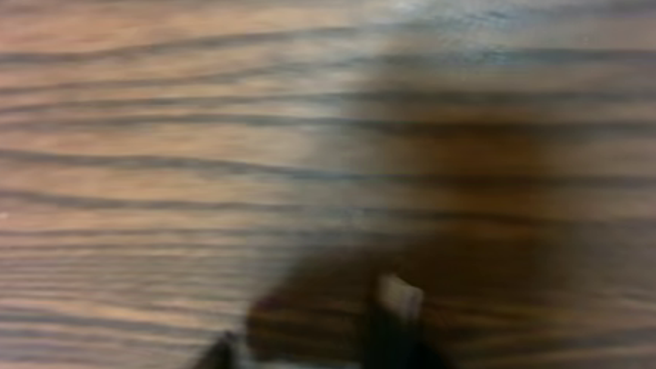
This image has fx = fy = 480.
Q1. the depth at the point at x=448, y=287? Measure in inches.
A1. 3.7 in

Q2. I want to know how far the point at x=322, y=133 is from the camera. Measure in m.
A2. 0.095 m

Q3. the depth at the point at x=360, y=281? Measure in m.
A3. 0.098 m

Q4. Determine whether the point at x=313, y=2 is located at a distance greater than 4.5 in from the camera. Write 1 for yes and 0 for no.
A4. 0

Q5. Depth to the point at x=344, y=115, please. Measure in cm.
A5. 9.4 cm

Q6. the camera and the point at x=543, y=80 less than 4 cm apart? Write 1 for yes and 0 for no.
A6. 0

